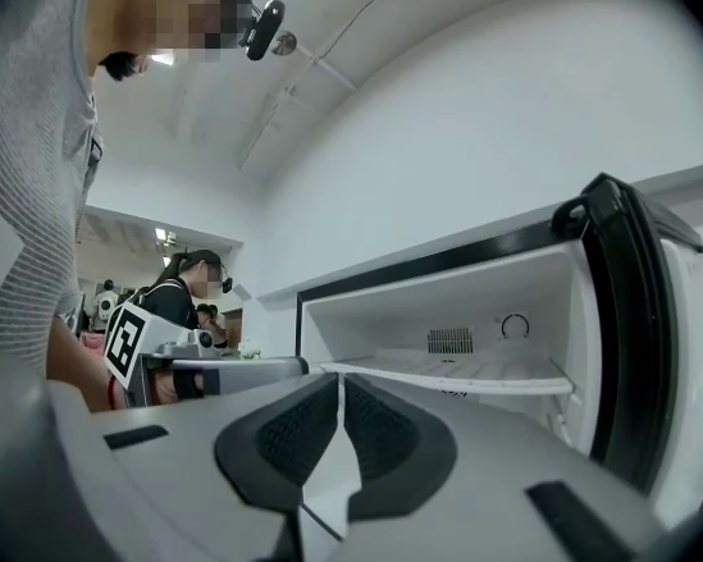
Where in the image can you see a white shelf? (462, 371)
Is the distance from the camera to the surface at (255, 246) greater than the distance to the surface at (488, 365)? Yes
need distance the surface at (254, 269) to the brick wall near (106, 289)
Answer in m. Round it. No brick wall in this image
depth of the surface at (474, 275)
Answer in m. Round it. 0.17
